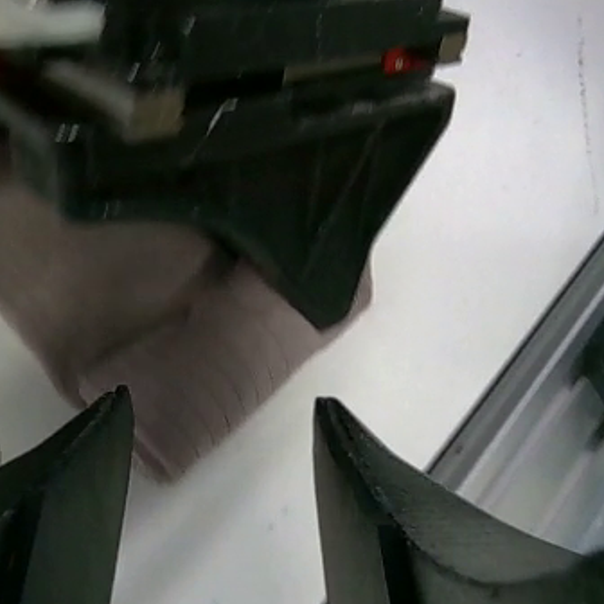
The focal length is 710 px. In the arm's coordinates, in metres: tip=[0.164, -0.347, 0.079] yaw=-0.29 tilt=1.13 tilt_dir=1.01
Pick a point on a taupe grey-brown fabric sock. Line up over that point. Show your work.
Taupe grey-brown fabric sock: at (146, 308)
Going straight down, the gripper lands at: (143, 417)
Gap right in the picture ≈ 0.006 m
Gap up in the picture ≈ 0.033 m
Picture right, in the arm's axes = (cos(yaw), sin(yaw)) = (cos(-0.29), sin(-0.29)) = (0.958, -0.286)
Picture up, in the arm's axes = (-sin(yaw), cos(yaw)) = (0.286, 0.958)
Move = gap right × picture right + gap up × picture up = 0.006 × (0.958, -0.286) + 0.033 × (0.286, 0.958) = (0.015, 0.030) m
New position = tip + move = (0.164, -0.347) + (0.015, 0.030) = (0.179, -0.317) m
Length of the move = √(0.015² + 0.030²) = 0.034 m
Lined up before moving (within 0.02 m)? 0.034 ≥ 0.02, so no
